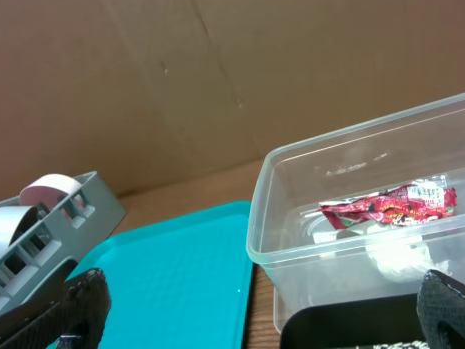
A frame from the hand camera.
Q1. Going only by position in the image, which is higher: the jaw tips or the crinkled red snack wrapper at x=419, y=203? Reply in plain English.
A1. In the image, the crinkled red snack wrapper at x=419, y=203 appears higher than the jaw tips.

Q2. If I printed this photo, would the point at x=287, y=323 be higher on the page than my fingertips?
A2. No.

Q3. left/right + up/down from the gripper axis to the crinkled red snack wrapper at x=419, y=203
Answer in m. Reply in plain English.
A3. The sideways and vertical offset from the gripper's axis to the crinkled red snack wrapper at x=419, y=203 is 0.151 meters right and 0.091 meters down.

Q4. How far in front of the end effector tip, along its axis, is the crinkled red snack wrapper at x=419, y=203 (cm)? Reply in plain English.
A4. The fingertips would come level with the crinkled red snack wrapper at x=419, y=203 after a forward move of 20.1 centimeters.

